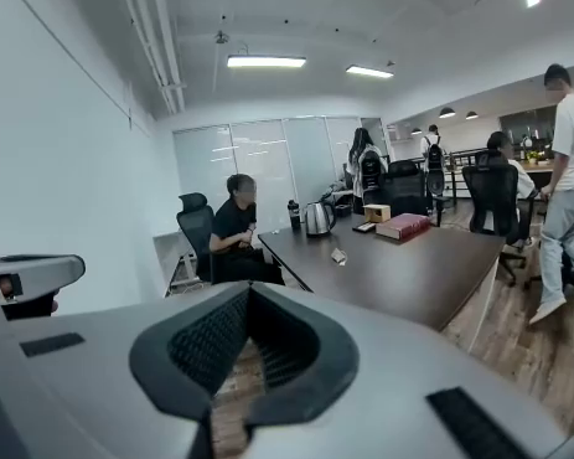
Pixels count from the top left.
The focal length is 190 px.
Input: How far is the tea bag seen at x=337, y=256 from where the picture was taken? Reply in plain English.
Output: 0.84 metres from the camera.
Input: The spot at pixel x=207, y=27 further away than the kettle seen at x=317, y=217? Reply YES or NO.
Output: YES
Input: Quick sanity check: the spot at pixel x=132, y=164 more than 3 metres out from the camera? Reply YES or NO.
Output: NO
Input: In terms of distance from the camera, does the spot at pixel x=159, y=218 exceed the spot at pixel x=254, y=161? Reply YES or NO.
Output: NO
